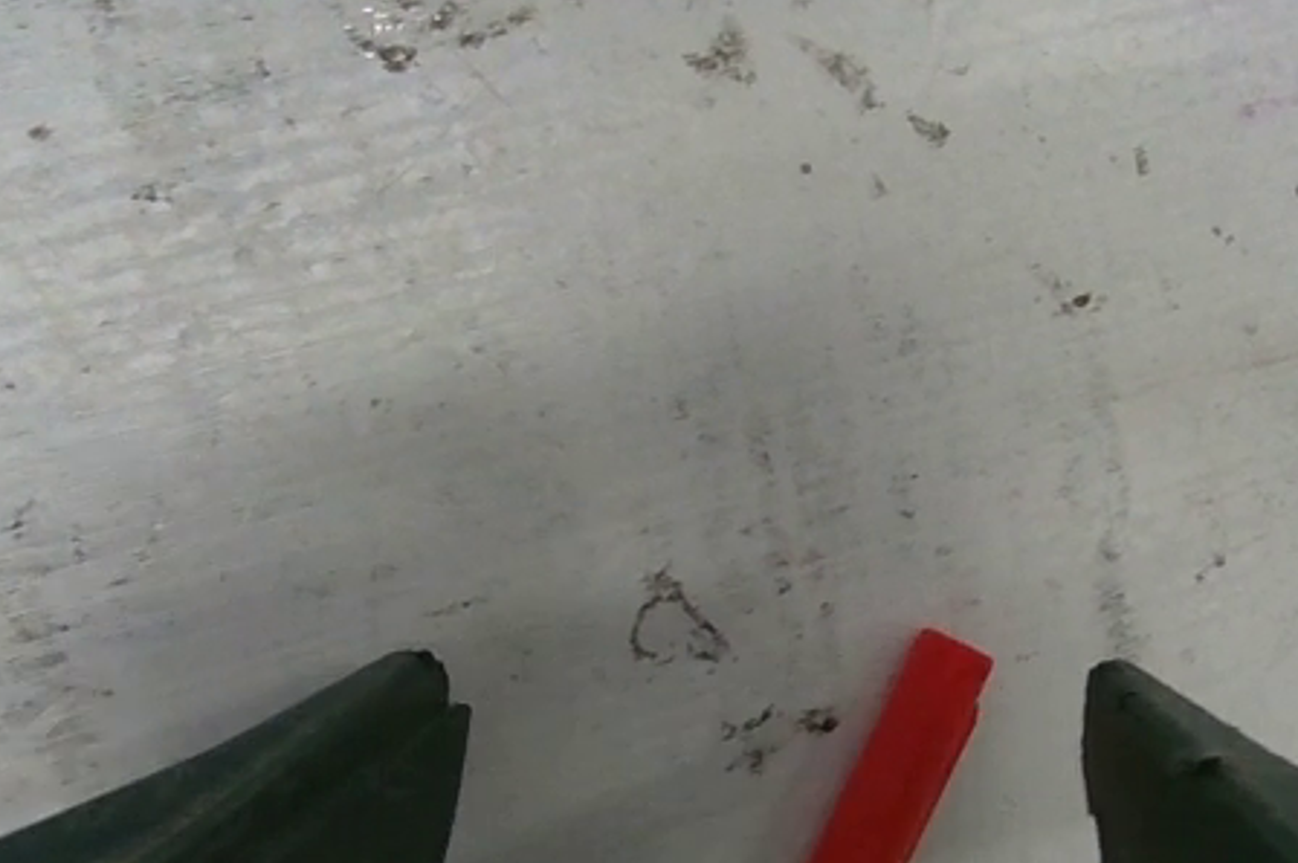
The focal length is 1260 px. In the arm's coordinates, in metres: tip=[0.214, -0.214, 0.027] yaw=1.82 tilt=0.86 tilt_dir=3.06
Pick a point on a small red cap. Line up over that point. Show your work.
Small red cap: pixel (893, 780)
Where the gripper would land: (718, 656)
Gap right in the image ≈ 0.024 m
Gap up in the image ≈ -0.019 m
Image right, in the arm's axes = (cos(yaw), sin(yaw)) = (cos(1.82), sin(1.82)) = (-0.247, 0.969)
Image up, in the arm's axes = (-sin(yaw), cos(yaw)) = (-0.969, -0.247)
Move = gap right × image right + gap up × image up = 0.024 × (-0.247, 0.969) + (-0.019) × (-0.969, -0.247) = (0.012, 0.028) m
New position = tip + move = (0.214, -0.214) + (0.012, 0.028) = (0.226, -0.186) m
Distance to move = √(0.012² + 0.028²) = 0.030 m
Lined up to begin with (within 0.02 m)? 0.030 ≥ 0.02, so no
